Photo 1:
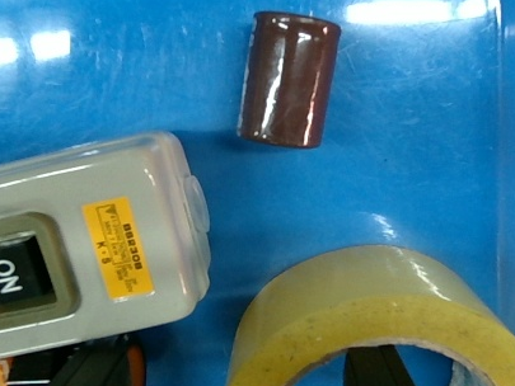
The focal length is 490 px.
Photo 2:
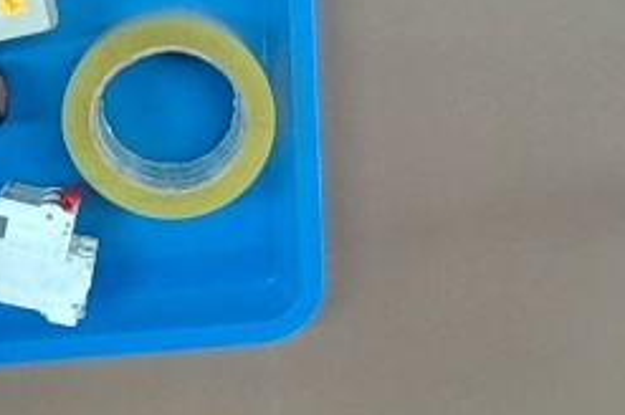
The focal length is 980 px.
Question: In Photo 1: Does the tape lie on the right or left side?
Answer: Right

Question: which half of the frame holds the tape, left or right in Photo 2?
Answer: Left

